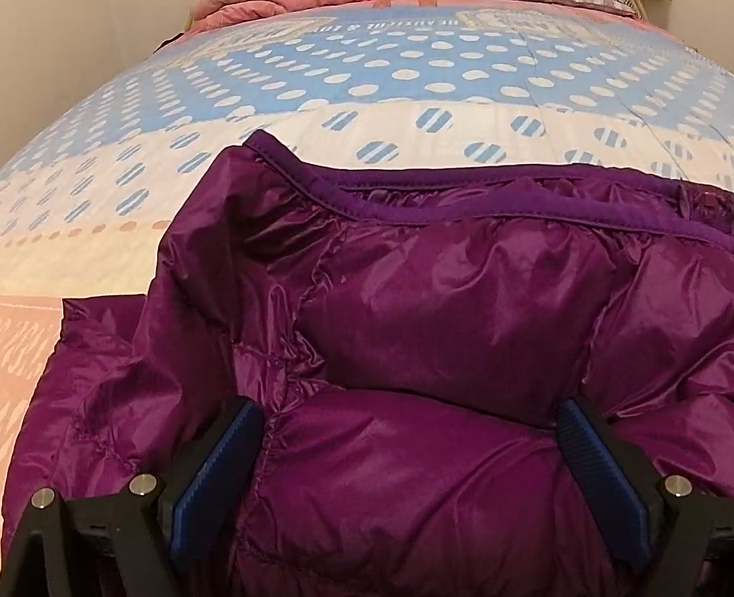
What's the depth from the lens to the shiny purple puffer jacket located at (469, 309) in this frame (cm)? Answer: about 9.8 centimetres
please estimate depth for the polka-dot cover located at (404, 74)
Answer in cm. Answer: about 37.6 centimetres
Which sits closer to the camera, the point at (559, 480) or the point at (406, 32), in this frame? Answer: the point at (559, 480)
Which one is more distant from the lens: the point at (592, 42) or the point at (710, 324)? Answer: the point at (592, 42)
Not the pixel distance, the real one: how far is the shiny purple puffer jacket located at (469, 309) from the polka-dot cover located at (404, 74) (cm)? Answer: about 36.6 centimetres
